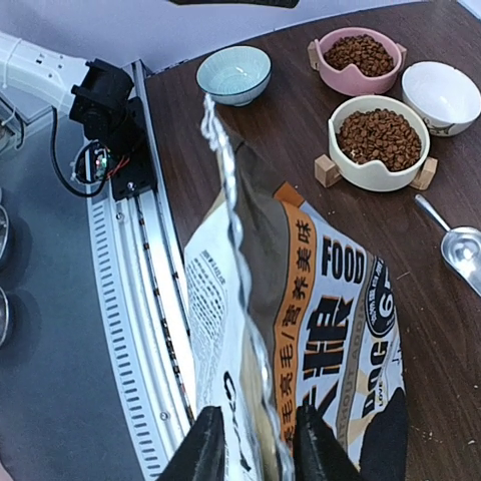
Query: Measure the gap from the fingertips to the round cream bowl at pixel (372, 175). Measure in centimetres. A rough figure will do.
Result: 33 centimetres
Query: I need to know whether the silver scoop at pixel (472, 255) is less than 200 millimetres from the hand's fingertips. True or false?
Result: false
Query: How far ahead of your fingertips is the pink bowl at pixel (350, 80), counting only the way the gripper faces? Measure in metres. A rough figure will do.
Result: 0.41 metres
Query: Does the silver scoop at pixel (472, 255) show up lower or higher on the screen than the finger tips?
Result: higher
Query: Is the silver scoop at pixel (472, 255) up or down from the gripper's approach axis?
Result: down
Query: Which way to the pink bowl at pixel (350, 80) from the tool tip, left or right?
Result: right
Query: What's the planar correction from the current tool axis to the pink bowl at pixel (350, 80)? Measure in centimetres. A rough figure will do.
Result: right 13 centimetres, then up 12 centimetres
